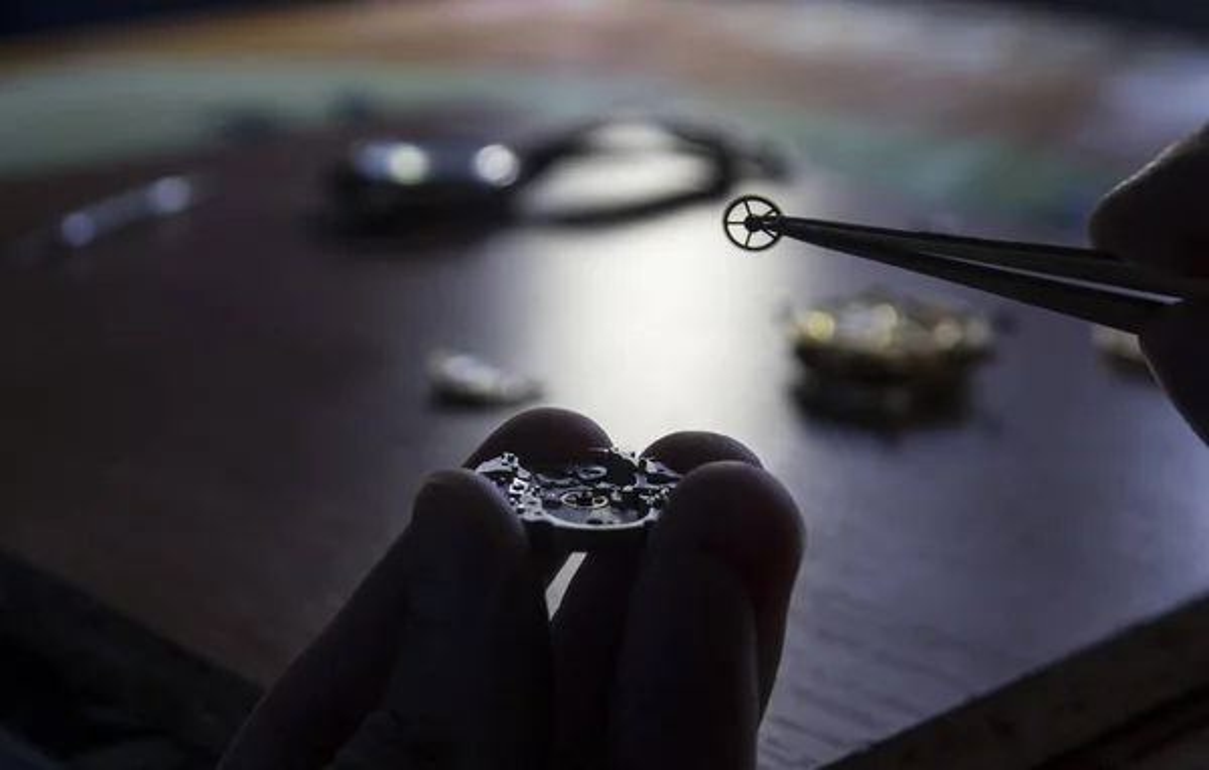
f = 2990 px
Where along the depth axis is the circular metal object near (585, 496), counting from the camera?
0.366 m.
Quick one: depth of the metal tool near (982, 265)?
0.367 m.
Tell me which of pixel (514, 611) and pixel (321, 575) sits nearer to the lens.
Pixel (514, 611).
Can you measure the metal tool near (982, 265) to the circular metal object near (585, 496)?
0.056 m.
